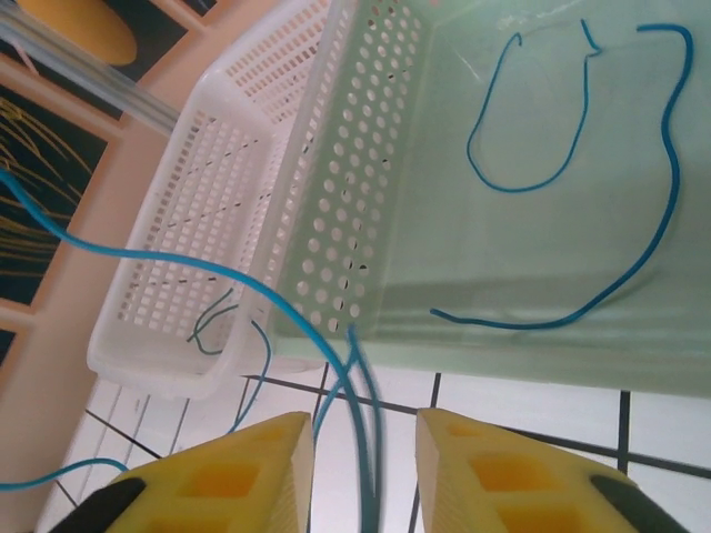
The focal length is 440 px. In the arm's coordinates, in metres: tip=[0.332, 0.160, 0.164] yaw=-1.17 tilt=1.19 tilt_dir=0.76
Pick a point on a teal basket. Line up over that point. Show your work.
Teal basket: pixel (383, 232)
Spot straight below the gripper: (598, 495)
Error right in the picture ≈ -0.095 m
Error up in the picture ≈ 0.187 m
Picture right, in the arm's axes = (cos(yaw), sin(yaw)) = (cos(-1.17), sin(-1.17)) = (0.390, -0.921)
Picture up, in the arm's axes = (-sin(yaw), cos(yaw)) = (0.921, 0.390)
Move = error right * picture right + error up * picture up = -0.095 * (0.390, -0.921) + 0.187 * (0.921, 0.390) = (0.135, 0.160) m
Target = tip + move = (0.332, 0.160) + (0.135, 0.160) = (0.467, 0.320) m
Length of the move = sqrt(0.135^2 + 0.160^2) = 0.209 m
Lined up to begin with (within 0.02 m)? 0.209 >= 0.02, so no
